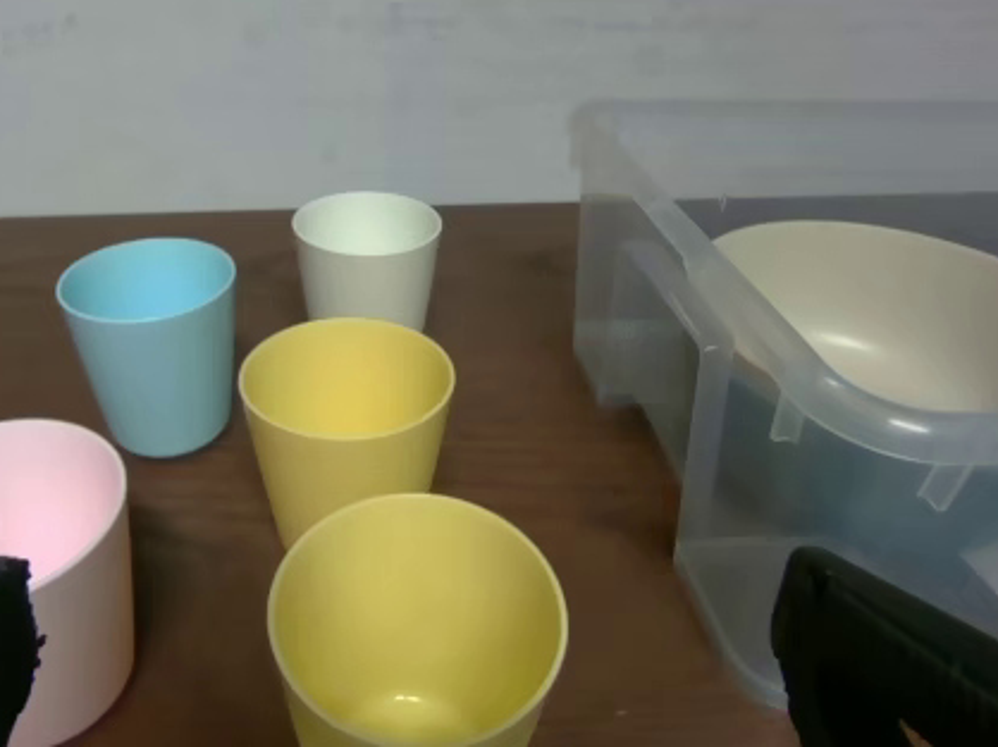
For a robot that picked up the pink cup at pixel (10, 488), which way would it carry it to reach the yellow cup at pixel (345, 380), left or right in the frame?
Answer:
right
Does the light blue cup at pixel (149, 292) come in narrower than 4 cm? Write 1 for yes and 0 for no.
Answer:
0
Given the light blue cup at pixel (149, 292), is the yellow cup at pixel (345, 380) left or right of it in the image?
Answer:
right
